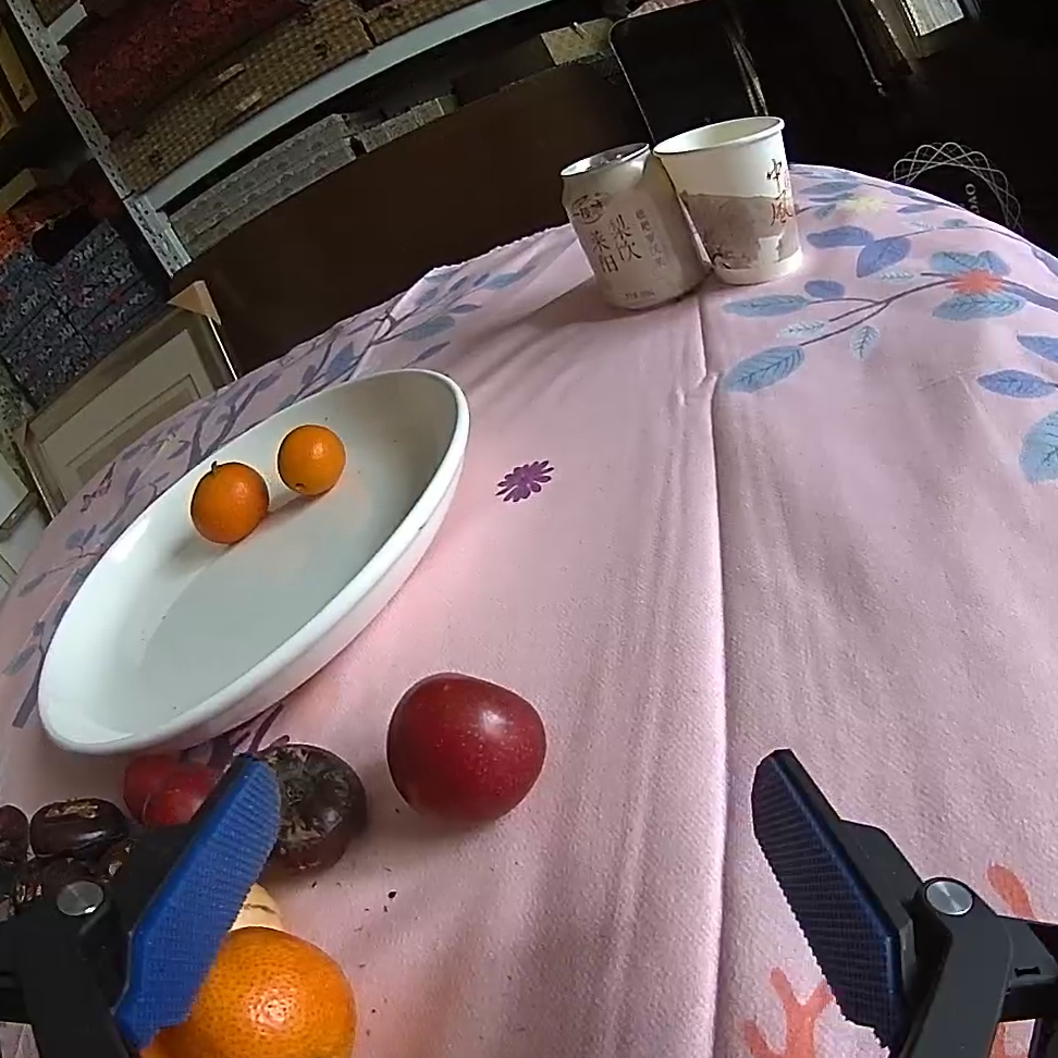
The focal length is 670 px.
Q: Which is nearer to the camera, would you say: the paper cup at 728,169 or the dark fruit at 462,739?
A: The dark fruit
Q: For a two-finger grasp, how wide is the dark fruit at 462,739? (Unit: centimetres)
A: 3.9 centimetres
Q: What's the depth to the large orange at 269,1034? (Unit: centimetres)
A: 11.2 centimetres
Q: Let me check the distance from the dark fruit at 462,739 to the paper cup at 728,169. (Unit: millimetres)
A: 295 millimetres
